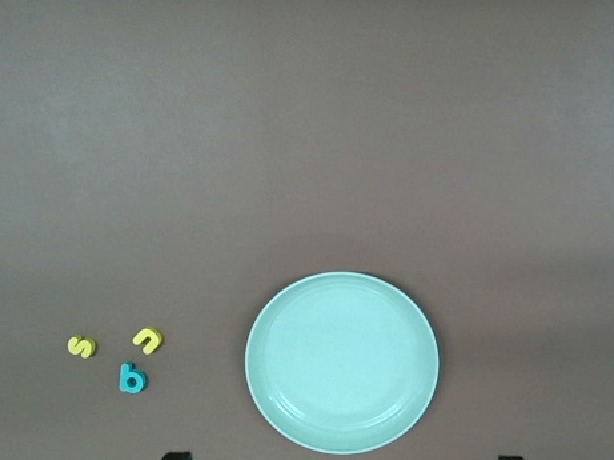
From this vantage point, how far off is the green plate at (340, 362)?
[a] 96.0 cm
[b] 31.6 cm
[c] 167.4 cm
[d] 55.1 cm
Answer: [d] 55.1 cm
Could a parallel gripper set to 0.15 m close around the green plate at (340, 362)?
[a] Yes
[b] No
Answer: [b] No
